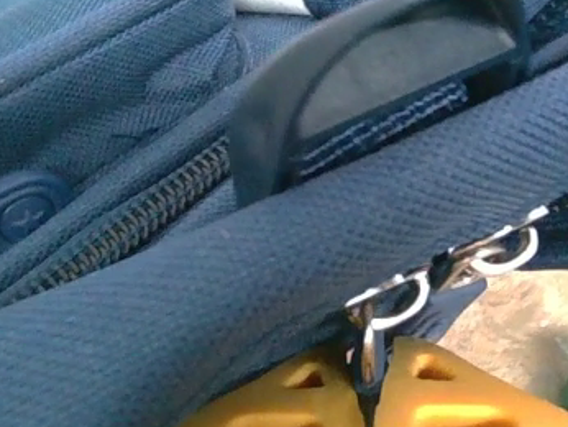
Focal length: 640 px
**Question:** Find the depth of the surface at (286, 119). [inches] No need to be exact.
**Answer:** Approx. 3 inches

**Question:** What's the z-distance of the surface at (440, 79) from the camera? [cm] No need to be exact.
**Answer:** Approx. 7 centimetres

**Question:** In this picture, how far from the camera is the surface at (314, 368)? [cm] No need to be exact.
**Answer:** Approx. 8 centimetres

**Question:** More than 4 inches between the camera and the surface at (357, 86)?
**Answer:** No

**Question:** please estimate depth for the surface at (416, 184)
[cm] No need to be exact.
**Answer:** Approx. 7 centimetres

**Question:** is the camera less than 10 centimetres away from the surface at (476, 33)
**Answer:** Yes

